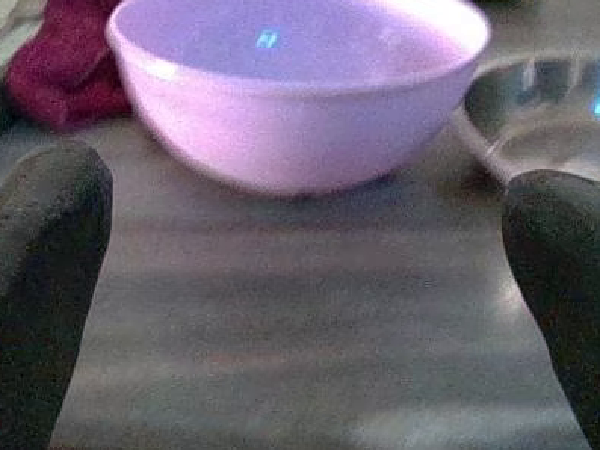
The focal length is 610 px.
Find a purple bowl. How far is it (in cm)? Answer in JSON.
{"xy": [295, 70], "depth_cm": 27.4}
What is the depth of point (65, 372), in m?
0.081
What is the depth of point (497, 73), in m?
0.267
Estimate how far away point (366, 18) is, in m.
0.278
